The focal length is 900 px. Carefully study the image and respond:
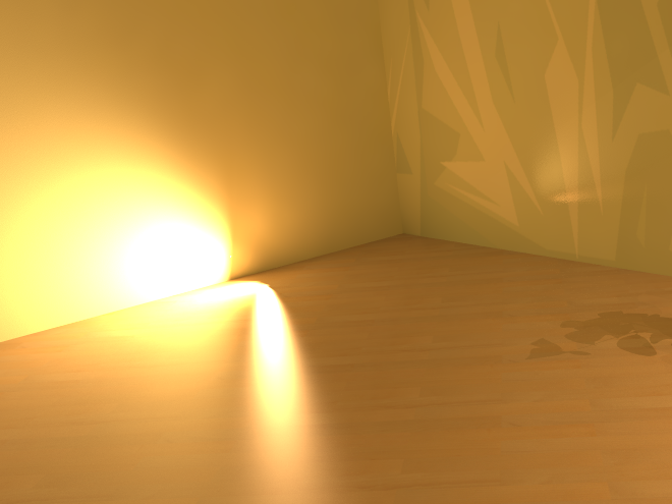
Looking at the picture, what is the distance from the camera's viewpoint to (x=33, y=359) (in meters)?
2.91

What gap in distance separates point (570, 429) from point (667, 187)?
123cm

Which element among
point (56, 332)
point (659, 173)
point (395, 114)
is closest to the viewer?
point (659, 173)

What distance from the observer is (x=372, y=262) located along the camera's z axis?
3616 millimetres

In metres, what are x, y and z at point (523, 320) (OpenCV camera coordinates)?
(0.56, 0.20, 2.67)

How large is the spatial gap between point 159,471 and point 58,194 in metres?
1.50

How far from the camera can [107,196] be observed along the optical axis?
3294mm

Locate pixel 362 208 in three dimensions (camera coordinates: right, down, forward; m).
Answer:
(0.12, -0.19, 3.94)

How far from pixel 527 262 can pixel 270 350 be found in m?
1.13

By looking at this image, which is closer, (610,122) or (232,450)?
(232,450)

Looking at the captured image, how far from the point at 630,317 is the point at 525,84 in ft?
3.49

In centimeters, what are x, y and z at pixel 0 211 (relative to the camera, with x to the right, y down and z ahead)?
(-112, -14, 310)

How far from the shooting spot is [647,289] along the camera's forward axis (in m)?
2.81

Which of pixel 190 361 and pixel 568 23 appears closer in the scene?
pixel 190 361

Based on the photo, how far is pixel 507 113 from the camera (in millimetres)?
3363

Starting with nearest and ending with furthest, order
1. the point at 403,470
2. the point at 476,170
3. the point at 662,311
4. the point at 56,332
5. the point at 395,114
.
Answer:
1. the point at 403,470
2. the point at 662,311
3. the point at 56,332
4. the point at 476,170
5. the point at 395,114

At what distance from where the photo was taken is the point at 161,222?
135 inches

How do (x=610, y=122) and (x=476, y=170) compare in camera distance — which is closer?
(x=610, y=122)

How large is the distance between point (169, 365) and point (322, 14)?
1.71 m

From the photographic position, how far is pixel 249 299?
3.28 metres

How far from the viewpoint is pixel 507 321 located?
268 centimetres

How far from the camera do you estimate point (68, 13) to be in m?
3.14

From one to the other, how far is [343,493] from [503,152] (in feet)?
6.41
